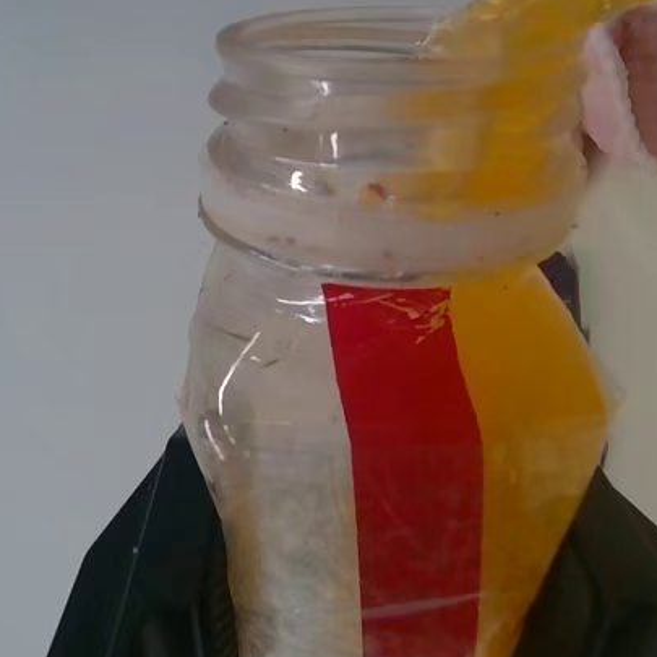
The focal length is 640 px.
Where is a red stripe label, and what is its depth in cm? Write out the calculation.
Pixel: (411, 424)
Endpoints: (357, 519), (480, 508)
Span in pixels = sqrt((480 - 357)^2 + (519 - 508)^2) = 123 px
Physical span ≈ 1.2 cm
Distance from the camera = focal length * physical span / span in pixels = 640 * 1.2 / 123 = 6.2 cm
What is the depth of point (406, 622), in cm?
6.7
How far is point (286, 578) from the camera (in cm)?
6.6
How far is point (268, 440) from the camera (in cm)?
6.1
